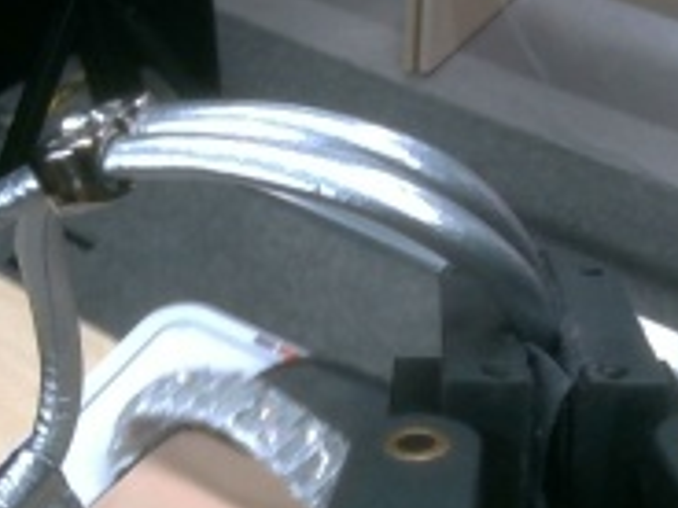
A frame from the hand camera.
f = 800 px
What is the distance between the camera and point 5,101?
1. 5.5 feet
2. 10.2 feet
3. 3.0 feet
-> 1
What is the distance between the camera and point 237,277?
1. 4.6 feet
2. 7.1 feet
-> 1
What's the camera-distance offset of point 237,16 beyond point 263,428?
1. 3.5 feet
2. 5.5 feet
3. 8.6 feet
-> 2
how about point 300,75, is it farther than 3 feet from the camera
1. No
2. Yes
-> 2
